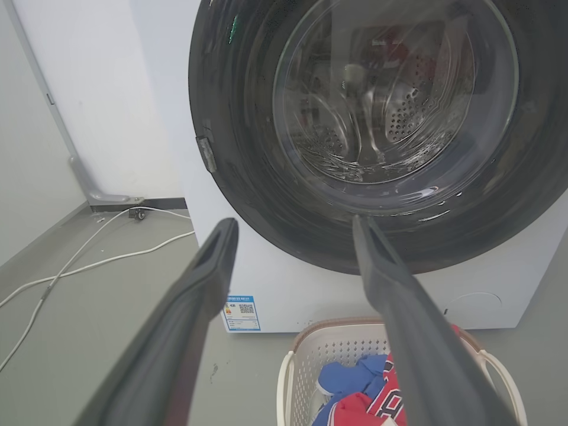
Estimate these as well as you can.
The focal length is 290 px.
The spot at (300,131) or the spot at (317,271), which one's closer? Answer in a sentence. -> The spot at (300,131) is the nearer one.
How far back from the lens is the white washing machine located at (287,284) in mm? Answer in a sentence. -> That's 544 mm.
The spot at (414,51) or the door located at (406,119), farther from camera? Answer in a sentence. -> The door located at (406,119) lies farther out.
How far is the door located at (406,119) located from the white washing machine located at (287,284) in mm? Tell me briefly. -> 349 mm
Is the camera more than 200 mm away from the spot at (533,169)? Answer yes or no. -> Yes
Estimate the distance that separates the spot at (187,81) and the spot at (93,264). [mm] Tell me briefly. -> Around 845 mm, point to point.
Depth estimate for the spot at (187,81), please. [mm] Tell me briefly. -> Estimated at 367 mm.
